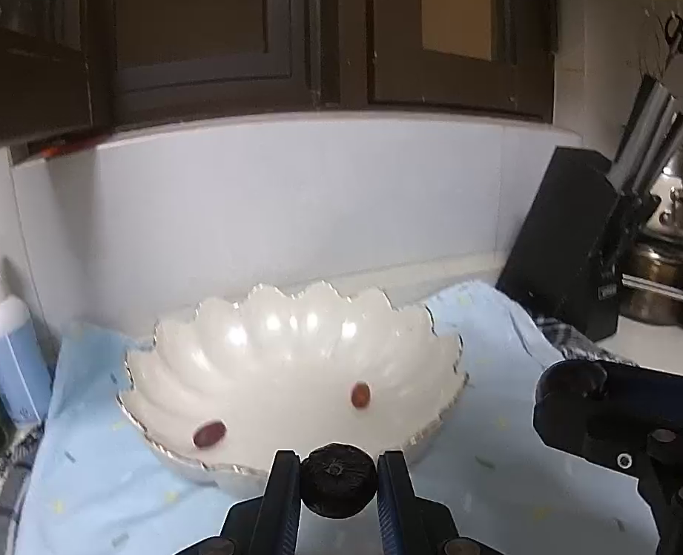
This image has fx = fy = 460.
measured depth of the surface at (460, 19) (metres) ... 0.58
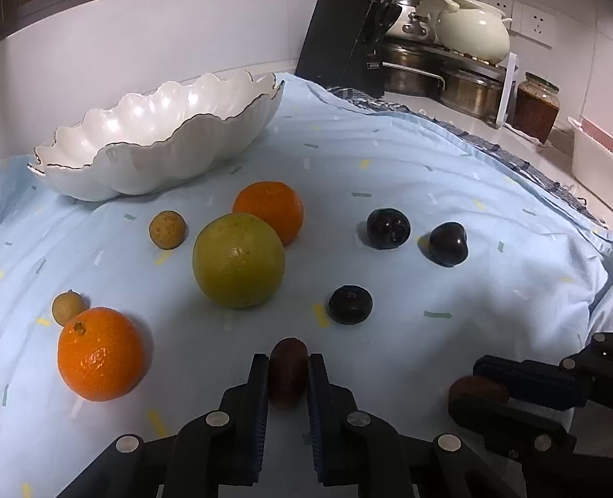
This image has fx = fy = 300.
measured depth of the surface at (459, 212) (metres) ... 0.22
